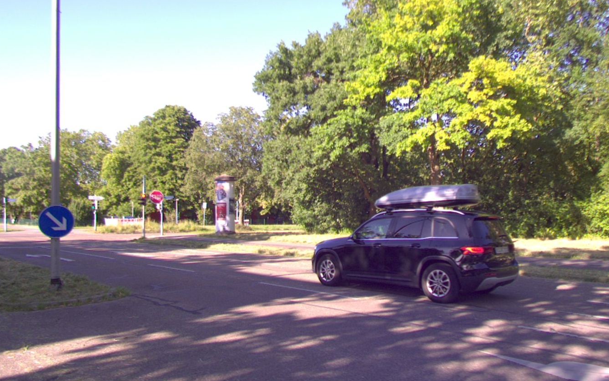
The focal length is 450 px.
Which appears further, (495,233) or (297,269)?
(297,269)

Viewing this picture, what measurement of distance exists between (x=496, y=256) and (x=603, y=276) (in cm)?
566

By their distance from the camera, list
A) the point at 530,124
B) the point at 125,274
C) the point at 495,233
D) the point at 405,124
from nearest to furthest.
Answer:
the point at 495,233
the point at 125,274
the point at 530,124
the point at 405,124

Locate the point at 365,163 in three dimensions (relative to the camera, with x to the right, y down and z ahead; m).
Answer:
(3.97, -1.72, 29.24)

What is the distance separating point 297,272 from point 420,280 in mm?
5055

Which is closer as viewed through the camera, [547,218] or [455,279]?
[455,279]

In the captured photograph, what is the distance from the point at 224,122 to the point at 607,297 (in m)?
35.7

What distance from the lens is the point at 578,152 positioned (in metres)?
26.8

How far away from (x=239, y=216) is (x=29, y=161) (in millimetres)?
43051

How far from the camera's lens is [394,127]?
19462 millimetres

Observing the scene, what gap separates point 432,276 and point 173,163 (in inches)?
2453

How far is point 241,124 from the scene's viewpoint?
39.5 metres

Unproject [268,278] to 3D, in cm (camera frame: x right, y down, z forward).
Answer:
(-89, 213, 1129)

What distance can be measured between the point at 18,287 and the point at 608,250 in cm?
1819

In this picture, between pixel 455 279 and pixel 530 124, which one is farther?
pixel 530 124

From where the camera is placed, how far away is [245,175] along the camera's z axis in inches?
1775

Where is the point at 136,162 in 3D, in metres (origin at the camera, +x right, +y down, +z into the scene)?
(-24.99, -4.00, 69.15)

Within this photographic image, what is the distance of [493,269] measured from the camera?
7175 millimetres

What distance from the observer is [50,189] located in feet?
220

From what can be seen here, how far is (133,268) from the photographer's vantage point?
45.4 feet

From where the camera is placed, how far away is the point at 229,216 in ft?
106

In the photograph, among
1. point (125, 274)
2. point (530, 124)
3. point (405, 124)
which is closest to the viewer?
point (125, 274)

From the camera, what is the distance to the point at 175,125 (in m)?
67.9
